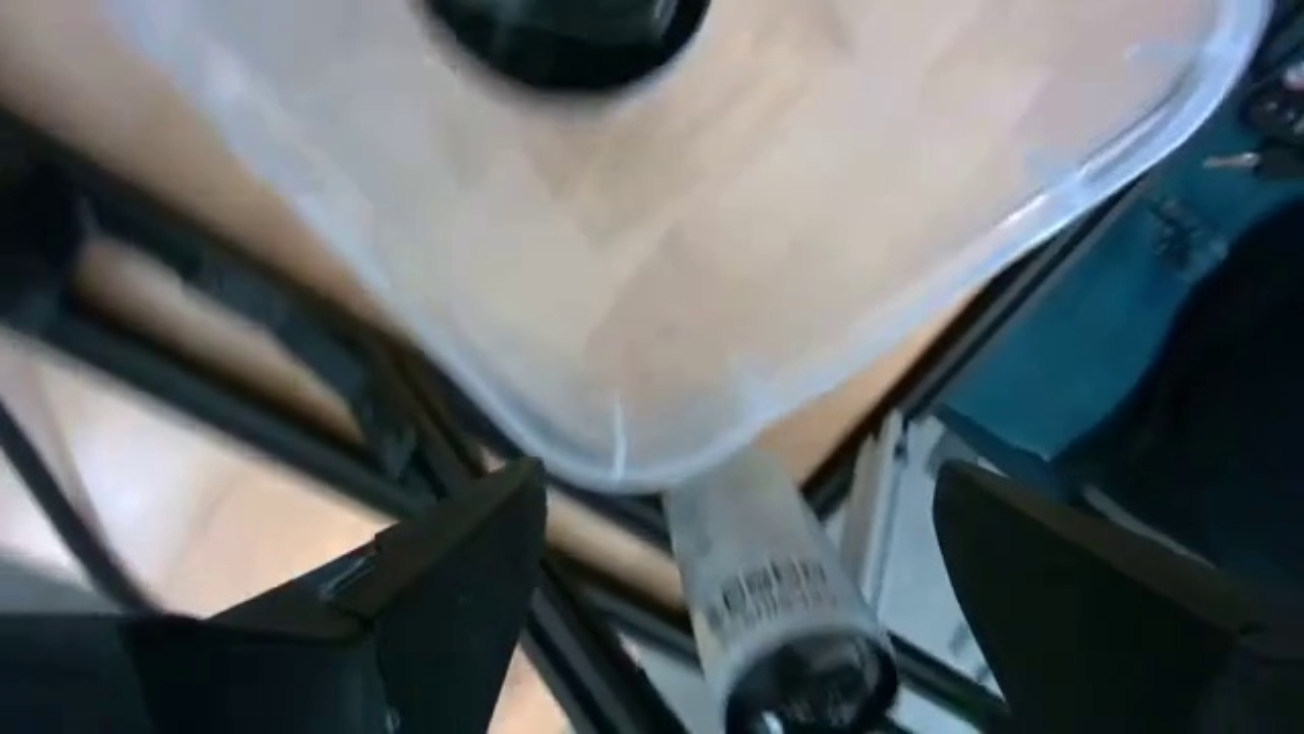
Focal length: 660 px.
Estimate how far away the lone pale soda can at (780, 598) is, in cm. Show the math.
Real size ≈ 5.2 cm
Opposite edges: (693, 626), (848, 577)
Apparent size = sqrt((848 - 693)^2 + (626 - 577)^2) = 163 px
Distance = focal length * real size / apparent size = 660 * 5.2 / 163 = 21.1 cm
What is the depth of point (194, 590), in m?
0.326
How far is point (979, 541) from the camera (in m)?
0.088
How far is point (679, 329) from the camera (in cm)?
31.0
